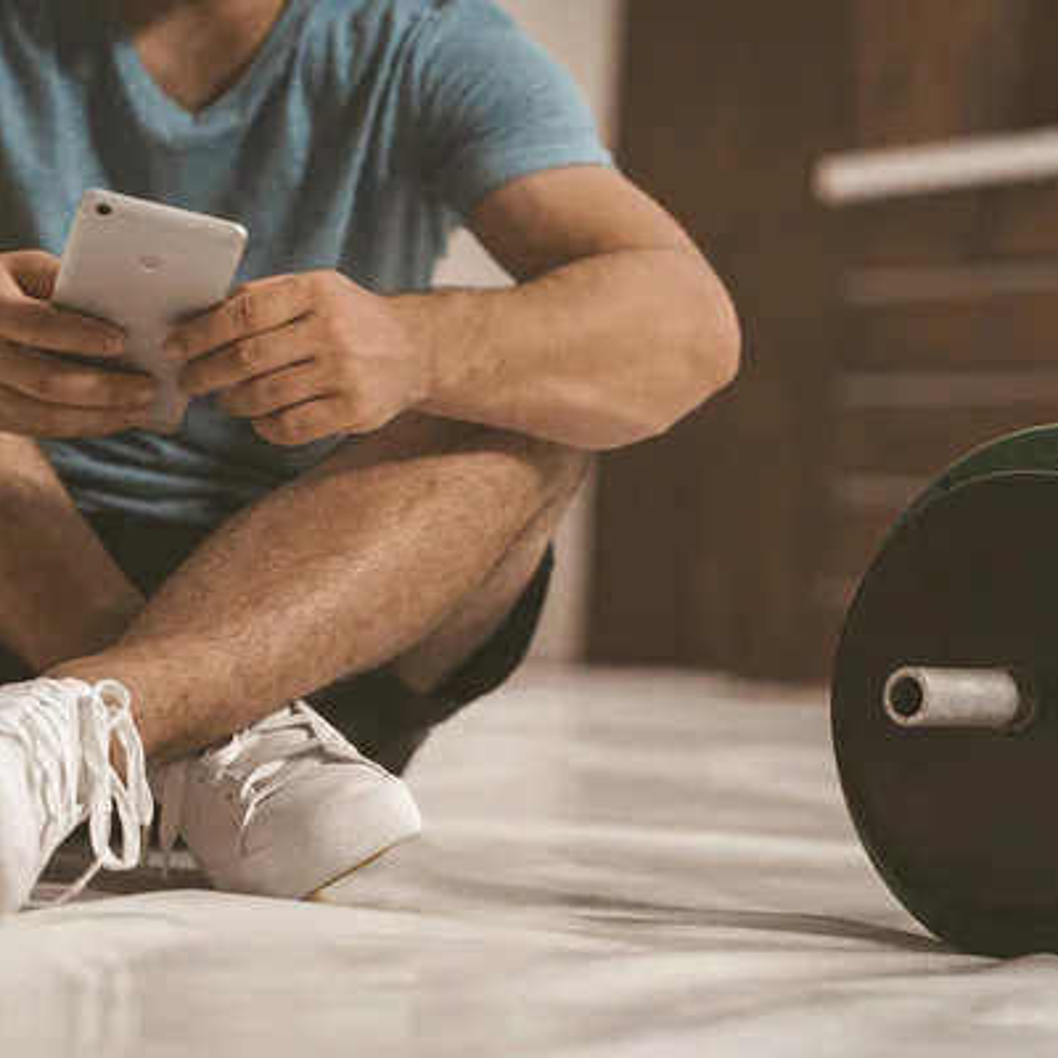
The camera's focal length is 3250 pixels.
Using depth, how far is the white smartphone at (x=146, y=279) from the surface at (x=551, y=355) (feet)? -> 0.9
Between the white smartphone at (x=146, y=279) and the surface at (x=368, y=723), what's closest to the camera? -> white smartphone at (x=146, y=279)
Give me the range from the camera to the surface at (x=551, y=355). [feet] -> 5.7
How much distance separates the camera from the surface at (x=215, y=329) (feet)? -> 5.2
